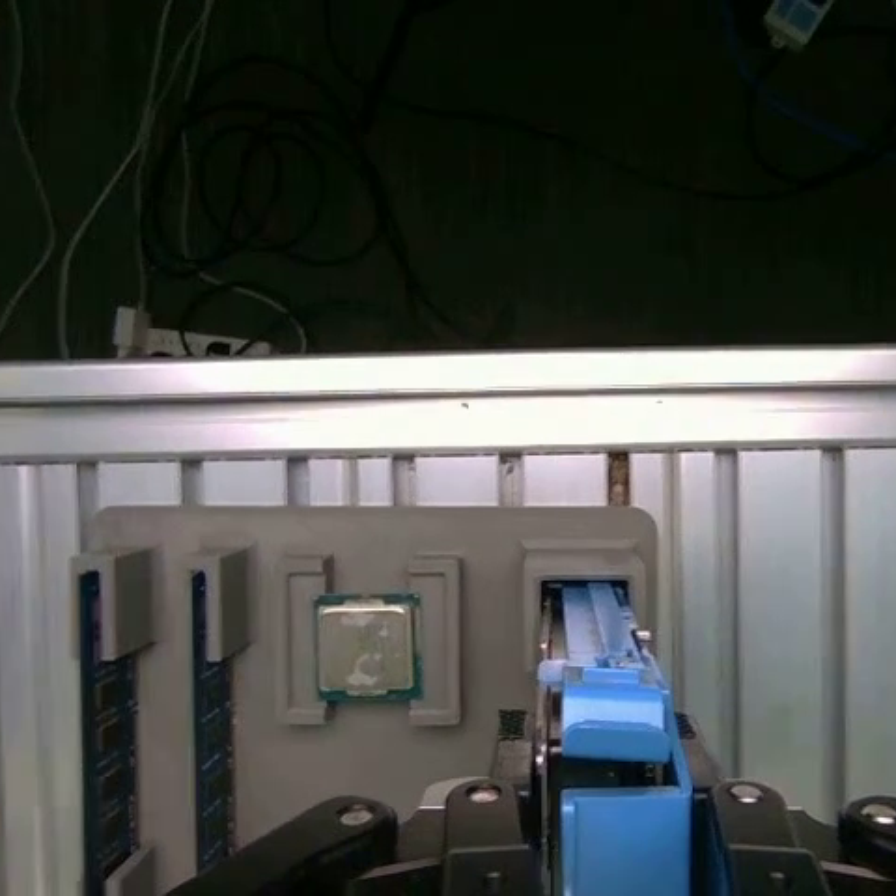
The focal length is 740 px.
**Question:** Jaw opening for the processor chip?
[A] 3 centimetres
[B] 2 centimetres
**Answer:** [A] 3 centimetres

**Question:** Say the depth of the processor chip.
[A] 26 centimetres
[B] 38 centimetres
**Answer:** [A] 26 centimetres

